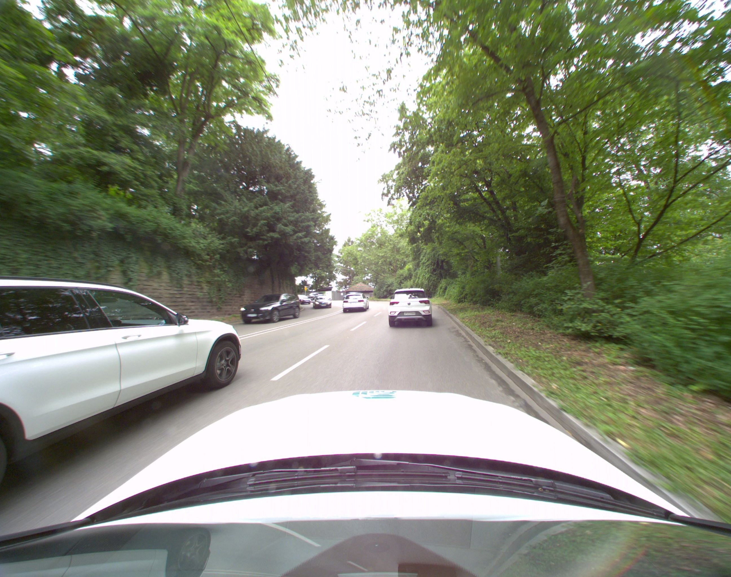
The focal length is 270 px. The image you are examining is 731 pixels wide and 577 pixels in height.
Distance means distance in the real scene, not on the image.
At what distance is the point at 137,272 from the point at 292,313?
26.6 ft

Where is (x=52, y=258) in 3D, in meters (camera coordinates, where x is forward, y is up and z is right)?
(8.75, 0.90, -10.18)

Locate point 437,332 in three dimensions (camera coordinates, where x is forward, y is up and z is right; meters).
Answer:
(9.37, -1.55, 2.30)

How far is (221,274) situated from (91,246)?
20.8 ft

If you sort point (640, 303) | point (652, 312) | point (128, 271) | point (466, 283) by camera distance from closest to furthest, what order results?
1. point (652, 312)
2. point (640, 303)
3. point (128, 271)
4. point (466, 283)

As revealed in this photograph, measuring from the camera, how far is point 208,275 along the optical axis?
15568mm

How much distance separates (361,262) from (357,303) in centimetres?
2262

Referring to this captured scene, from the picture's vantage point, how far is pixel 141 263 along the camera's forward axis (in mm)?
11760

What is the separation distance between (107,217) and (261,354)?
8.31 m

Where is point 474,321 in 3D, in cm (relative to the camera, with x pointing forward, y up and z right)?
(1071, -134, 407)

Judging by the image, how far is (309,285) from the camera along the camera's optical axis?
67237 mm

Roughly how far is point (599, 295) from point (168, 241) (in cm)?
1541

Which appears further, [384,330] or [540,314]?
[384,330]

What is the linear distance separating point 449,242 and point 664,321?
72.0ft

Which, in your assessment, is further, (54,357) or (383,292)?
(383,292)

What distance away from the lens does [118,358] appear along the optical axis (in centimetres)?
273

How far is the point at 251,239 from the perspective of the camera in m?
20.0

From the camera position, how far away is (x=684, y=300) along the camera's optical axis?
3289 millimetres

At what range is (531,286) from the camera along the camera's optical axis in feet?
29.3

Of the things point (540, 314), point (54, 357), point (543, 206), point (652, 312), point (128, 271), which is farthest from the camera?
point (128, 271)

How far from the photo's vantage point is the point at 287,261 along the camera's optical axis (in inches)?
893

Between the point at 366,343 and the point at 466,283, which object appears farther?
the point at 466,283

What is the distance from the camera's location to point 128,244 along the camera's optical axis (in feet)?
36.8
